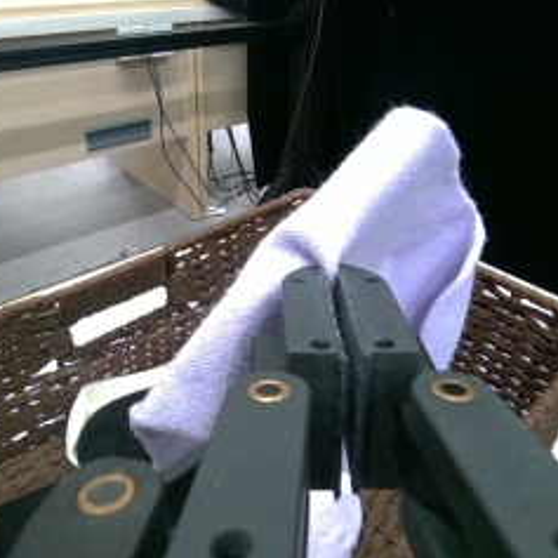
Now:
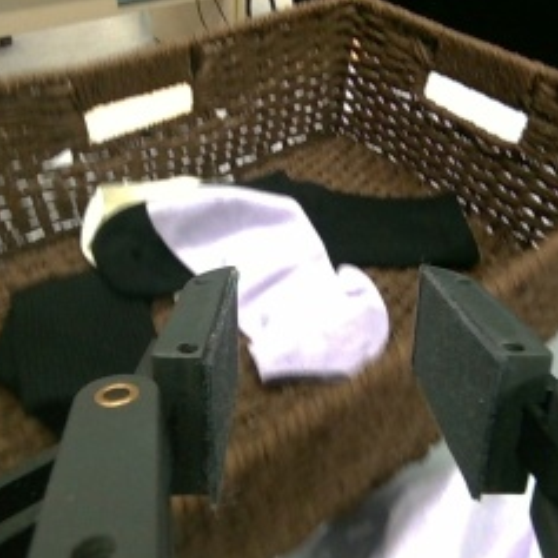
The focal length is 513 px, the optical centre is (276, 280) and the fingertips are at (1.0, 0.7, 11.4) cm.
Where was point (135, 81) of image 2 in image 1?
[115, 292]
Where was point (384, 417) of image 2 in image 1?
out of view
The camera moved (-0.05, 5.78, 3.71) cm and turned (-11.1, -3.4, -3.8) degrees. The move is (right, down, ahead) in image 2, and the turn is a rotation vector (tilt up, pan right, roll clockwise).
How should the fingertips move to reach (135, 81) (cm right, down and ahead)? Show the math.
Match in image 1: (115, 292)
Lens distortion: small
Without the rotation = (115, 292) rotated by (11.1, 3.4, 3.8) degrees = (148, 183)
Parallax in y = 183 - 81 = 102 px
Pixels from centre = 183 - 280 = -97 px
Depth = (focal length · move down - pixels from centre · move ahead) / parallax = (513 · 5.78 - (-97) · 3.71) / 102 = (2965.14 - (-359.87)) / 102 = 3325.01 / 102 = 32.6 cm
Right of the camera ≈ -9.0 cm
Down from the camera ≈ -12.8 cm
From the fingertips = (right, down, depth) - fingertips = (-9.0, -12.8, 32.6) - (1.0, 0.7, 11.4) = (-10.0, -13.5, 21.2) cm
Would the fingertips close on that exact spot? no
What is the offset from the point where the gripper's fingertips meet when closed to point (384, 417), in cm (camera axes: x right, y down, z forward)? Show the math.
Match in image 1: out of view, so can't triangulate
Estimated depth ≈ 18.1 cm
Right of the camera = (x - centre x) · depth / focal length = (384 - 276) · 18.1 / 513 = 3.8 cm
Down from the camera = (y - centre y) · depth / focal length = (417 - 280) · 18.1 / 513 = 4.8 cm
From the fingertips = (right, down, depth) - fingertips = (3.8, 4.8, 18.1) - (1.0, 0.7, 11.4) = (2.8, 4.1, 6.7) cm
Would the fingertips close on that exact spot? no
